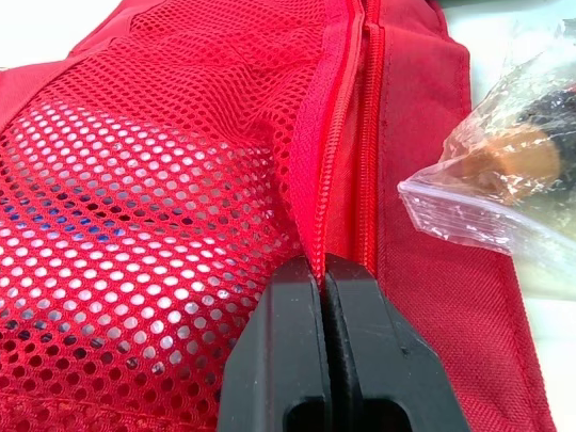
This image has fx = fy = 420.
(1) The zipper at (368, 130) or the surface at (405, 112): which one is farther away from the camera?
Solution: the surface at (405, 112)
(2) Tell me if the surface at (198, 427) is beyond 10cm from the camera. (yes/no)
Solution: no
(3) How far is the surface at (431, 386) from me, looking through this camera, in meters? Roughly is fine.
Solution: 0.06m
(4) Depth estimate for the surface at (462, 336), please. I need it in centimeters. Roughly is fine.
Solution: 11cm
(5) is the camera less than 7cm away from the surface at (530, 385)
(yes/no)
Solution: no
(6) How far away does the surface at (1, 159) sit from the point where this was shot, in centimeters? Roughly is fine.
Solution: 12cm
